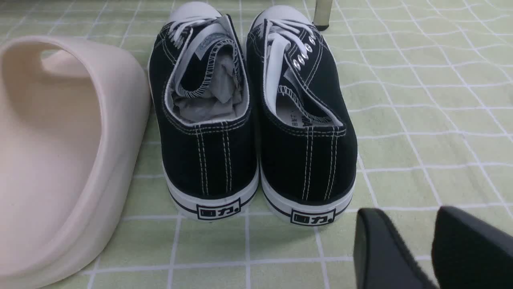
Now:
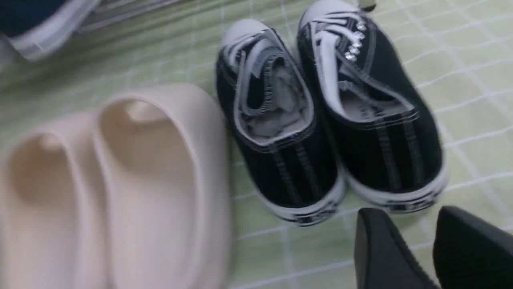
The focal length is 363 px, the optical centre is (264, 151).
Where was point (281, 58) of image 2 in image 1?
[230, 46]
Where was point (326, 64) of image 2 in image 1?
[272, 65]
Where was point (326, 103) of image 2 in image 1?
[263, 100]
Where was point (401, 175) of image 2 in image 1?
[315, 187]
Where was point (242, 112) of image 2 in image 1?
[173, 90]
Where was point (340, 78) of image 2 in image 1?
[281, 82]
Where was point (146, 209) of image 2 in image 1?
[30, 166]
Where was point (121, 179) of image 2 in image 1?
[8, 125]
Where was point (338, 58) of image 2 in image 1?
[285, 62]
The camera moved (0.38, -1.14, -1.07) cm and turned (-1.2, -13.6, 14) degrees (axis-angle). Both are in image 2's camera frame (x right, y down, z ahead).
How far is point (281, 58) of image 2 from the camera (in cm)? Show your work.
Same point in image 1: (230, 46)
Lens distortion: small
Corrected for the turn = (230, 46) rotated by (1.2, 13.6, -14) degrees = (290, 39)
Parallax in y = 39 − 58 = -19 px
Pixels from centre = 39 − 151 = -112 px
Depth = (focal length × move down − pixels from centre × move ahead) ÷ parallax = (363 × (-1.14) − (-112) × (-1.07)) ÷ (-19) = (-413.82 − 119.84) ÷ (-19) = -533.66 ÷ (-19) = 28.1 cm
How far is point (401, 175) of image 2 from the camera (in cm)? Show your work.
Same point in image 1: (315, 187)
Lens distortion: small
Corrected for the turn = (315, 187) rotated by (1.2, 13.6, -14) degrees = (414, 156)
Parallax in y = 156 − 175 = -19 px
Pixels from centre = 156 − 151 = 5 px
Depth = (focal length × move down − pixels from centre × move ahead) ÷ parallax = (363 × (-1.14) − 5 × (-1.07)) ÷ (-19) = (-413.82 − (-5.35)) ÷ (-19) = -408.47 ÷ (-19) = 21.5 cm
